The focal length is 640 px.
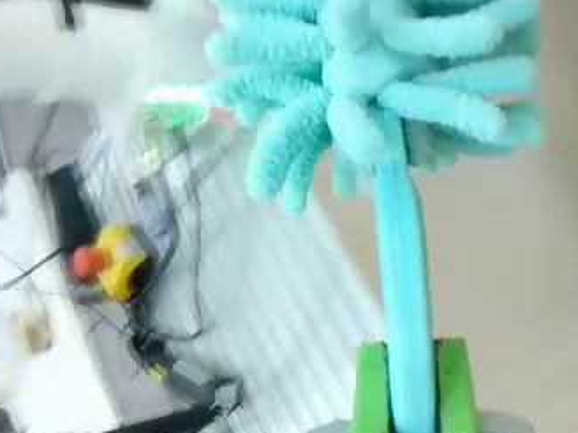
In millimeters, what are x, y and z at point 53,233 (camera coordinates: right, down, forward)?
(-345, 25, 898)

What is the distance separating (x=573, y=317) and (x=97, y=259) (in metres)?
0.635

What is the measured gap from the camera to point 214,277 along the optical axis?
0.744m

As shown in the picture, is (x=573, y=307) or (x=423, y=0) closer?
(x=423, y=0)

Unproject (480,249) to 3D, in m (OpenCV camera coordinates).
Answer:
(0.109, 0.019, 0.353)

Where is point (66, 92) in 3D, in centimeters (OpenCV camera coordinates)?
(-23.1, -12.7, 62.8)

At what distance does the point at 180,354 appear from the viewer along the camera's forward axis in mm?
790

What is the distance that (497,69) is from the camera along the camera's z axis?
120 mm

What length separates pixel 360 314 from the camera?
1.929 feet

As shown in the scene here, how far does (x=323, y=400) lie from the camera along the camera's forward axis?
62.6 centimetres

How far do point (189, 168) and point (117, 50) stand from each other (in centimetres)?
17.4

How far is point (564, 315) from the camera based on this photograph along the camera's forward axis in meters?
0.317

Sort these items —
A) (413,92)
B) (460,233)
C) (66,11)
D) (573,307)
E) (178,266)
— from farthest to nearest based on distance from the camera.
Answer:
(178,266)
(66,11)
(460,233)
(573,307)
(413,92)

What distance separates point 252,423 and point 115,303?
0.277 metres

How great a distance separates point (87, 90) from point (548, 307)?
0.509 m

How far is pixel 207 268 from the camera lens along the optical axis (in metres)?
0.750

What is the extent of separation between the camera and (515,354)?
1.115 feet

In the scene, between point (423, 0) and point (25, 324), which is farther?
point (25, 324)

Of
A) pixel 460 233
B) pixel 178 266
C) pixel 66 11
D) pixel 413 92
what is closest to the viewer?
pixel 413 92

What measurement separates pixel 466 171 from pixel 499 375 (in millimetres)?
120

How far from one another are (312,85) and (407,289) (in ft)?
0.153

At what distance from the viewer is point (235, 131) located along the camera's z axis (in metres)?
0.699

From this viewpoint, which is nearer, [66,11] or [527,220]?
[527,220]
